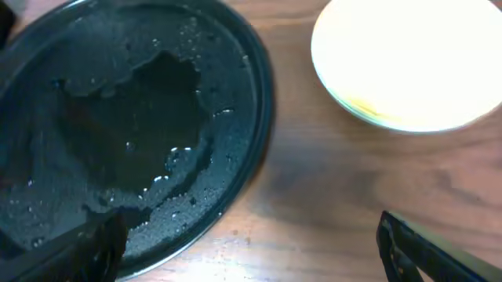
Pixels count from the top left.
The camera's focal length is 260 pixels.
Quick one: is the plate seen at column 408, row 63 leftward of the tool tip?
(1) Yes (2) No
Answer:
(2) No
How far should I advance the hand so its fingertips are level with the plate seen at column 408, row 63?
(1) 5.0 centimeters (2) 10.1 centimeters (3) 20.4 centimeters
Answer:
(3) 20.4 centimeters
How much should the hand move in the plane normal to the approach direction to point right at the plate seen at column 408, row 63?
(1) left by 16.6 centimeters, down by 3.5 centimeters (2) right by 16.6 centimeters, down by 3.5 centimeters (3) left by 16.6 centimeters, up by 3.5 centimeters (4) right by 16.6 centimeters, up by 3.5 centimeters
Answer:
(4) right by 16.6 centimeters, up by 3.5 centimeters
